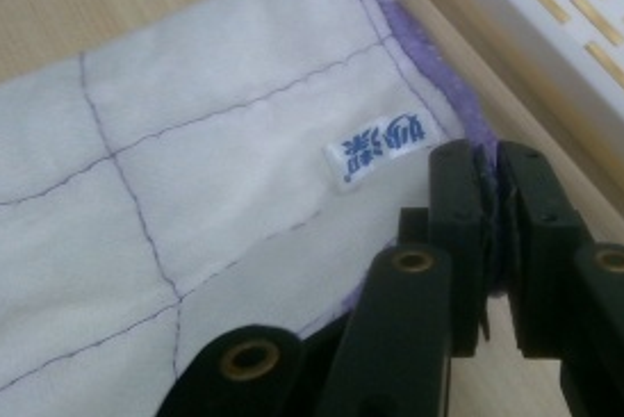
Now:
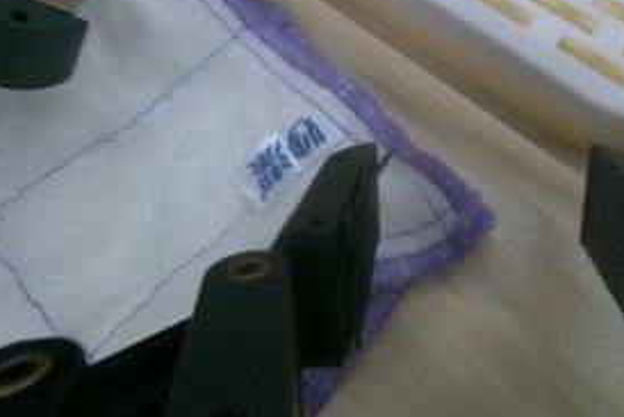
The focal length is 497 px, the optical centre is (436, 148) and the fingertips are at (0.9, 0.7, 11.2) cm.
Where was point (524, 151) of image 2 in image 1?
[600, 207]
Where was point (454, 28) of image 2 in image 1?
[570, 81]
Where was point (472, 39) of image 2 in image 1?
[584, 96]
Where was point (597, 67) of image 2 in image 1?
out of view
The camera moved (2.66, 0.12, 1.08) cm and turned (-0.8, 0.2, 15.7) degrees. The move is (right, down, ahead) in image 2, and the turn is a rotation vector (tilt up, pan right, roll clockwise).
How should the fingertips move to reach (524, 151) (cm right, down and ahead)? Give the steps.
In image 1: (600, 207)
Lens distortion: small
Without the rotation = (600, 207) rotated by (0.8, -0.2, -15.7) degrees = (607, 154)
Disparity in x = 607 - 524 = 83 px
Pixels from centre = 607 - 436 = 171 px
Depth = (focal length * move right - pixels from centre * move ahead) / disparity = (497 * 2.66 - 171 * 1.08) / 83 = (1322.02 - 184.68) / 83 = 1137.34 / 83 = 13.7 cm
Right of the camera = (x - centre x) * depth / focal length = (524 - 436) * 13.7 / 497 = 2.4 cm
Down from the camera = (y - centre y) * depth / focal length = (151 - 148) * 13.7 / 497 = 0.1 cm
From the fingertips = (right, down, depth) - fingertips = (2.4, 0.1, 13.7) - (0.9, 0.7, 11.2) = (1.5, -0.6, 2.5) cm
Between the fingers? no
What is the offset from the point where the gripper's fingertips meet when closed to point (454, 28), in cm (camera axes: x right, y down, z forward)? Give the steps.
In image 1: (570, 81)
Lens distortion: small
Without the rotation = (570, 81) rotated by (0.8, -0.2, -15.7) degrees = (544, 40)
Disparity in x = 544 - 454 = 90 px
Pixels from centre = 544 - 436 = 108 px
Depth = (focal length * move right - pixels from centre * move ahead) / disparity = (497 * 2.66 - 108 * 1.08) / 90 = (1322.02 - 116.64) / 90 = 1205.38 / 90 = 13.4 cm
Right of the camera = (x - centre x) * depth / focal length = (454 - 436) * 13.4 / 497 = 0.5 cm
Down from the camera = (y - centre y) * depth / focal length = (28 - 148) * 13.4 / 497 = -3.2 cm
From the fingertips = (right, down, depth) - fingertips = (0.5, -3.2, 13.4) - (0.9, 0.7, 11.2) = (-0.4, -3.9, 2.2) cm
Between the fingers? no
